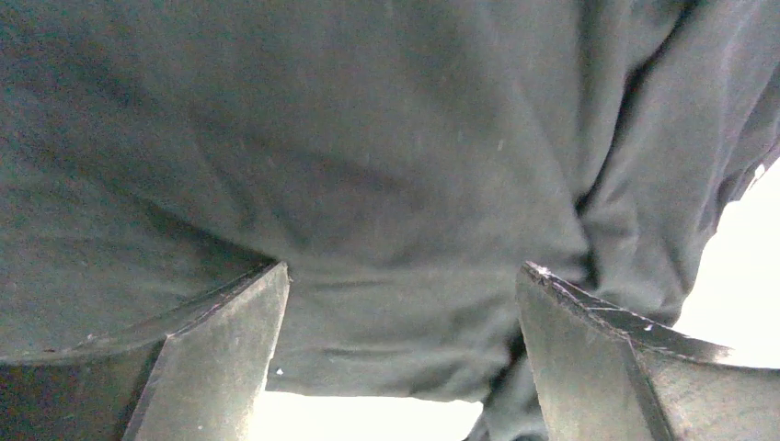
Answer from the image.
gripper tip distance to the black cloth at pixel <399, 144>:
47 millimetres
